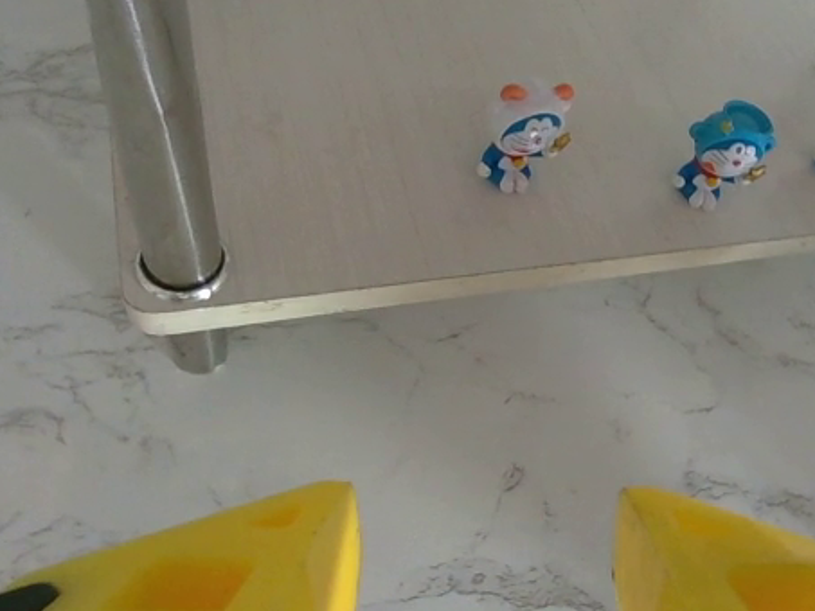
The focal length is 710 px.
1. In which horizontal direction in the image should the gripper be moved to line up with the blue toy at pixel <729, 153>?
Right.
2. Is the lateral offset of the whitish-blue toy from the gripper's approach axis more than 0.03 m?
No.
